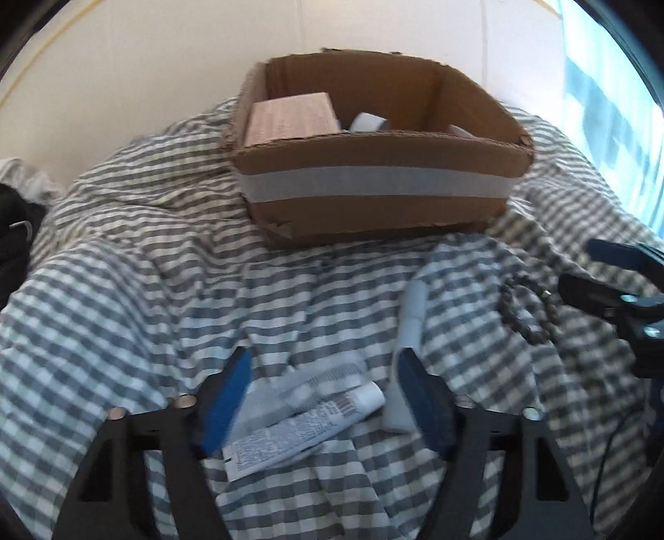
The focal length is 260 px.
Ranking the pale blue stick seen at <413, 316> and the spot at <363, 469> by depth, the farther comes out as the pale blue stick seen at <413, 316>.
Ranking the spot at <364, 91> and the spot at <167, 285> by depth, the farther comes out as the spot at <364, 91>.
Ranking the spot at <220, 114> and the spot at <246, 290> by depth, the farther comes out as the spot at <220, 114>.
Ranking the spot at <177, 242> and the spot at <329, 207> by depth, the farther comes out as the spot at <177, 242>.
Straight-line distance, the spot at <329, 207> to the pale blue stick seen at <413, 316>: 11.0cm.
